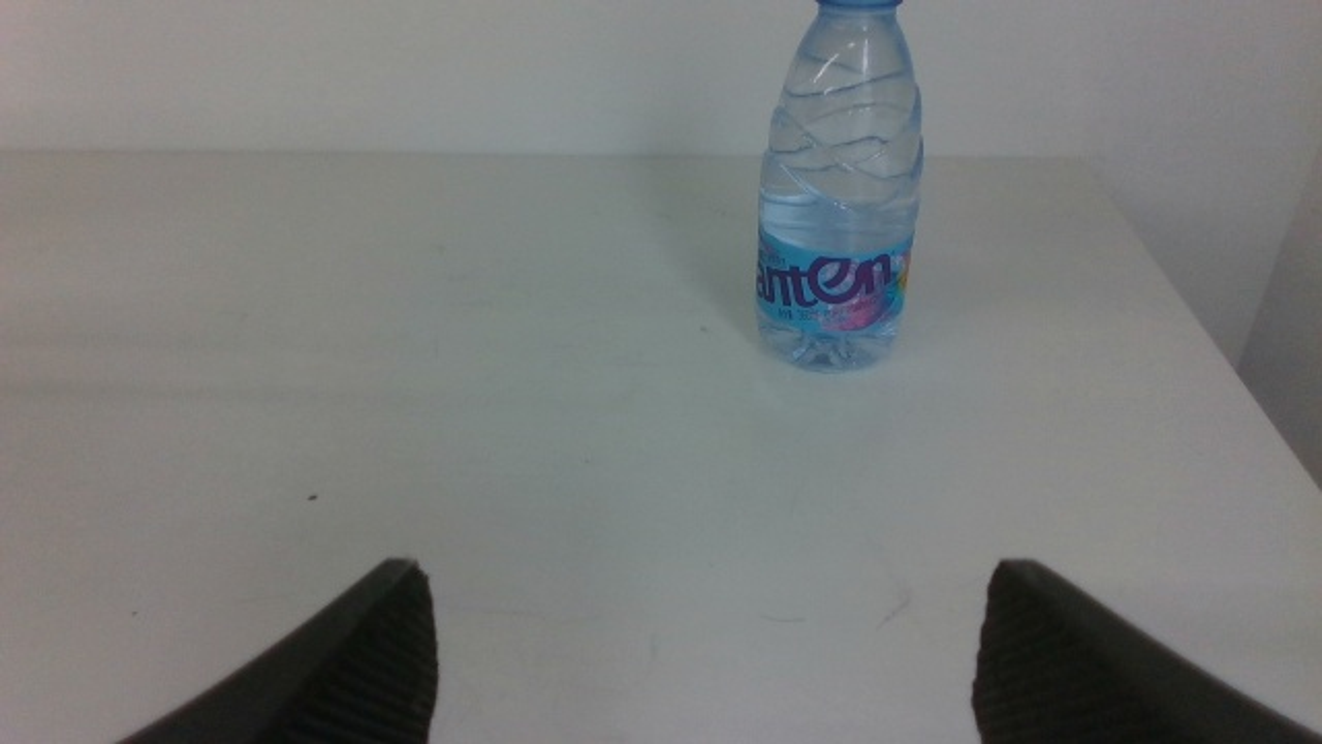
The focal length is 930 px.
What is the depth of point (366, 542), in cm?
33.1
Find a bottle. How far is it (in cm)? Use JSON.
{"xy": [841, 162], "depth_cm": 35.4}
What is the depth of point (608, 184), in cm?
58.0
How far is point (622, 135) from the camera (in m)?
0.62
